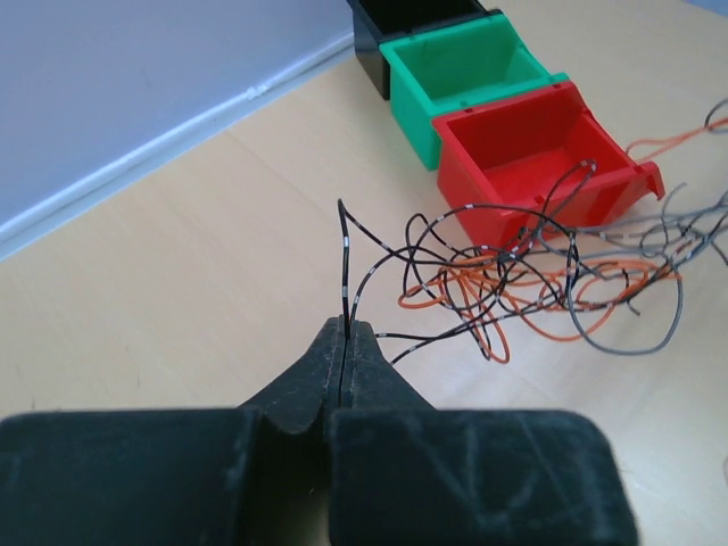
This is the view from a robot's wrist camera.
Tell me the distance from the viewpoint to the spot at x=272, y=178. (in m) roughly 0.461 meters
Which one is more in the foreground, the spot at x=204, y=52 or the spot at x=643, y=438? the spot at x=643, y=438
Is the spot at x=92, y=165 nearer than 0.3 meters to the camera or not? no
Where along the depth axis is the spot at x=224, y=195, counting from the camera? (in m) roughly 0.451 meters
Is the spot at x=209, y=22 more than 0.2 meters from where the picture was taken? yes
I want to know how far the spot at x=633, y=217 is from the camera. (in m) roughly 0.419 meters
